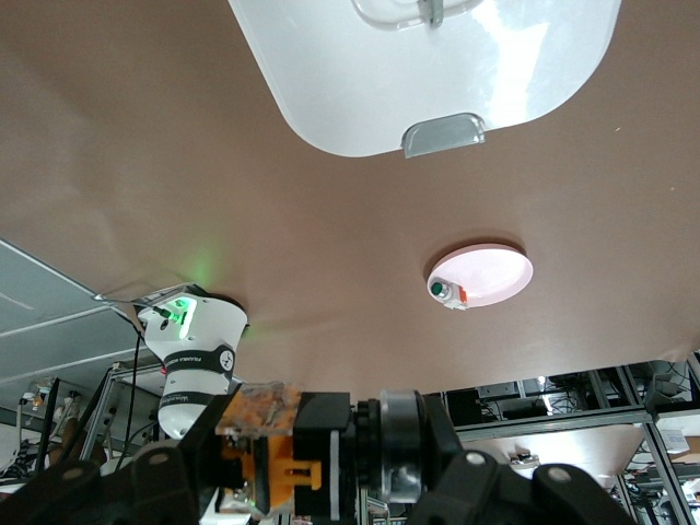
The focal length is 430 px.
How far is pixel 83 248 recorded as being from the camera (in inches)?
27.01

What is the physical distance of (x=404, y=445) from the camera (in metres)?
0.12

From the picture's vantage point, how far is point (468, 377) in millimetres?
1178

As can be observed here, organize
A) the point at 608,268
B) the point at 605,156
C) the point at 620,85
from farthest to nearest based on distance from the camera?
1. the point at 608,268
2. the point at 605,156
3. the point at 620,85

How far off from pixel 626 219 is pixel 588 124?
0.22m

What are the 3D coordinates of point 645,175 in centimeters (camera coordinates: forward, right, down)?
(57.7, 40.2, -12.6)

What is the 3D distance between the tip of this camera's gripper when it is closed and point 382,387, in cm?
110.3

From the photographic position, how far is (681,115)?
500 mm

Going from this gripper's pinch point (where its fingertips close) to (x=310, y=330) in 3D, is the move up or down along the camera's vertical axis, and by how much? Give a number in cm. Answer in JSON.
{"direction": "down", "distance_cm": 7.7}

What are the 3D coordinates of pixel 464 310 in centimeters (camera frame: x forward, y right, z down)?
(86.8, 22.7, 8.8)

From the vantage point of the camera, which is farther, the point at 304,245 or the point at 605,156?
the point at 304,245

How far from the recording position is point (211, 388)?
2.424 feet

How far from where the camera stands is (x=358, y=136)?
33.5cm

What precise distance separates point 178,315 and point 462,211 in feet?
1.75

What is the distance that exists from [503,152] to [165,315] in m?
0.64

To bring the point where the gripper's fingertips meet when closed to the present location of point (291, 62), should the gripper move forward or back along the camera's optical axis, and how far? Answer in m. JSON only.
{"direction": "forward", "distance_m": 0.123}

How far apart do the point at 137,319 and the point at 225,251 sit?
12.60 inches

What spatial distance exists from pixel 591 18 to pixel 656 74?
0.27 meters

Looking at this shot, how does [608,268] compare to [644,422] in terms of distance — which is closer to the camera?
[608,268]

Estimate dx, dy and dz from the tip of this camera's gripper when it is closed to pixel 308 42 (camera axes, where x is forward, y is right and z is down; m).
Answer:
(0.111, -0.019, -0.209)

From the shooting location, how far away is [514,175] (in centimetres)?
57.3

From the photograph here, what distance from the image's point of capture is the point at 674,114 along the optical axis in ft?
1.64

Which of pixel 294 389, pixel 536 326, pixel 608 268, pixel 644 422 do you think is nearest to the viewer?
pixel 294 389

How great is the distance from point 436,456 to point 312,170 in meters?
0.48

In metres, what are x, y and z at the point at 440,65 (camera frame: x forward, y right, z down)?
(0.288, 0.059, -0.138)

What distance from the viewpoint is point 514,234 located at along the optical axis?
0.68m
